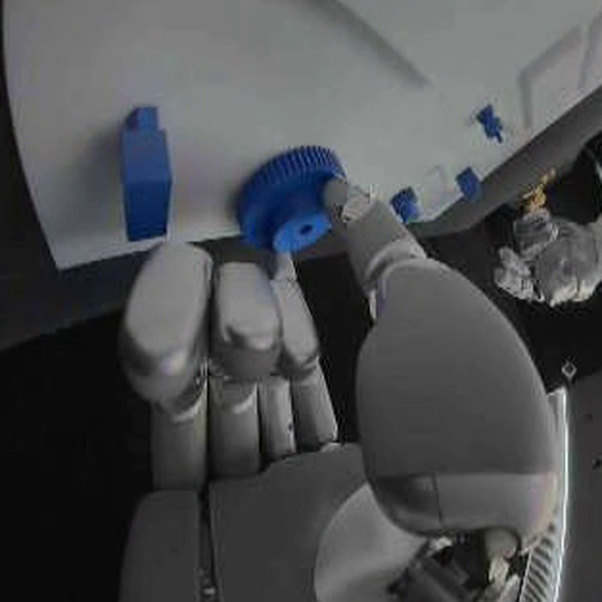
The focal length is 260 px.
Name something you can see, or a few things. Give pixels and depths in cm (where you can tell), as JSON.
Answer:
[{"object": "board", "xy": [177, 31]}, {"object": "gear", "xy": [290, 202], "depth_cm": 11.9}]

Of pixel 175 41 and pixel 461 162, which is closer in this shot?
pixel 175 41

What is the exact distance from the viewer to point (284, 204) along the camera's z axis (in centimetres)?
12.0

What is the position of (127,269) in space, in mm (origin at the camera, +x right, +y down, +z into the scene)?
(-100, -14, 132)

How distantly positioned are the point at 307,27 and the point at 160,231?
6.7 cm

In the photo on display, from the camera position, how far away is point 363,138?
0.124 meters

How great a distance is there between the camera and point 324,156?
11.6 cm

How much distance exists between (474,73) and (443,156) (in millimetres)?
78

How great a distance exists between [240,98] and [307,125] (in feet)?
0.112

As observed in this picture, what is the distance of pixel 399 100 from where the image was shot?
0.346ft

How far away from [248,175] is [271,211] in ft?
0.059

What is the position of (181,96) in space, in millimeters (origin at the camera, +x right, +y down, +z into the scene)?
(-39, -50, 68)

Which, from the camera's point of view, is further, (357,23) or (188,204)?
(188,204)

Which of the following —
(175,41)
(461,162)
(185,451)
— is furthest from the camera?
(461,162)

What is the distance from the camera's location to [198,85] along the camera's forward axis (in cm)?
6.7

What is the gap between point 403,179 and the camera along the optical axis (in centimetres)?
18.3

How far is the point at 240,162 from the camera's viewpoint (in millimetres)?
105

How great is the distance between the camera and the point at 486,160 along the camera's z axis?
0.209 m
